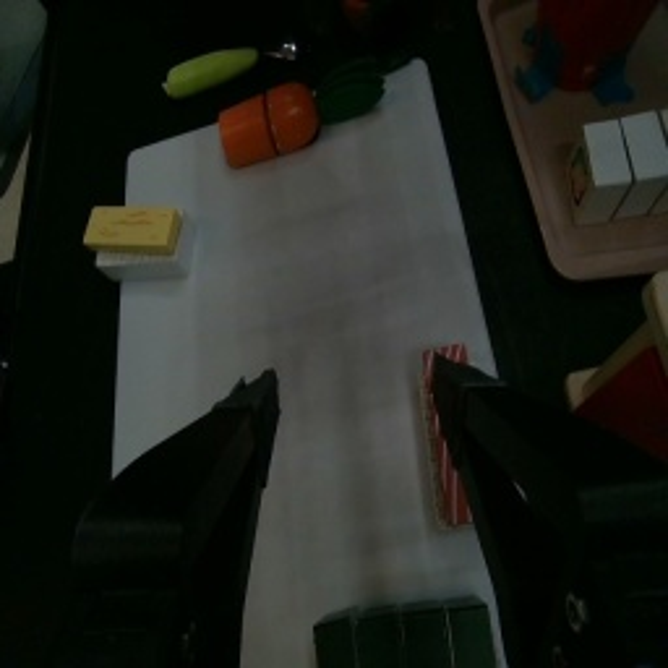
Q: Could you figure out which of pixel column 204, row 87 and pixel column 382, row 298 is farther away?
A: pixel column 204, row 87
Q: Pixel column 317, row 319 and the yellow-green stick: which one is nearer to the camera?
A: pixel column 317, row 319
Q: ok so pixel column 264, row 601 and pixel column 637, row 645, which one is further away from the camera in this shot
A: pixel column 264, row 601
Q: Can you see the assembled egg sushi? Answer yes or no.
A: Yes
